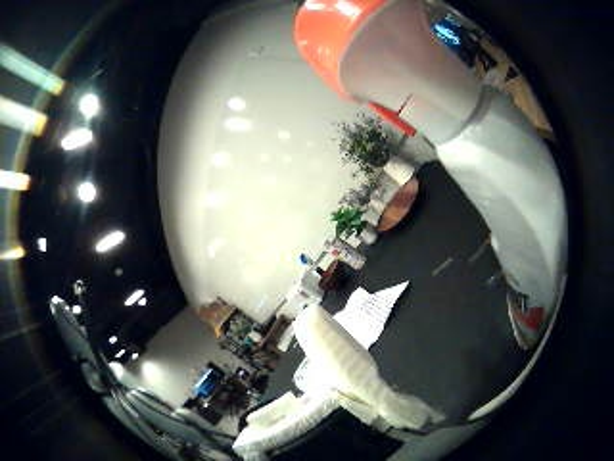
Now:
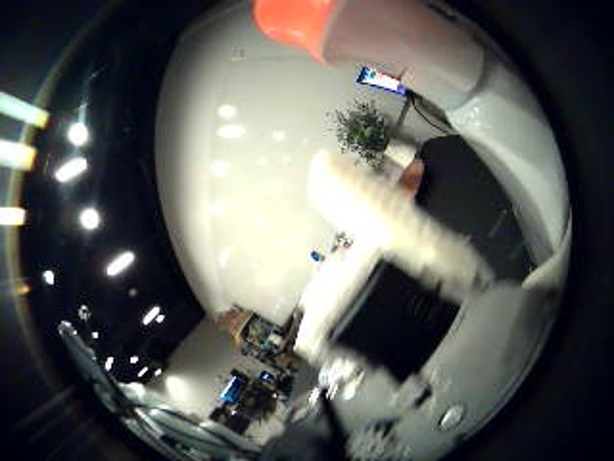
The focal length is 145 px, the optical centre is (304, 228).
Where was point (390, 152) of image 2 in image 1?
[389, 169]
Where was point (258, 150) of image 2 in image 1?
[261, 148]
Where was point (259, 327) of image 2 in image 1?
[240, 323]
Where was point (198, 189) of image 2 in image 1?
[197, 177]
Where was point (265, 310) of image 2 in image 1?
[248, 306]
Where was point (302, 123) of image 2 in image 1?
[308, 128]
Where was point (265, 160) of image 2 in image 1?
[268, 159]
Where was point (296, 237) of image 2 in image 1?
[287, 238]
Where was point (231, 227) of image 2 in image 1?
[224, 220]
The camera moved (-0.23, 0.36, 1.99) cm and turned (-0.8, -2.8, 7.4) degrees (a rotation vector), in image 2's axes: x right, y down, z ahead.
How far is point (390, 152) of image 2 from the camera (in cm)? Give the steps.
Same point in image 1: (389, 169)
Lens distortion: too large to triangulate
Depth by eye ~ 52.5 cm
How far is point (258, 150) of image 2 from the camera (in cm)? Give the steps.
Same point in image 1: (261, 148)
Lens distortion: too large to triangulate
Depth by eye ~ 90.4 cm
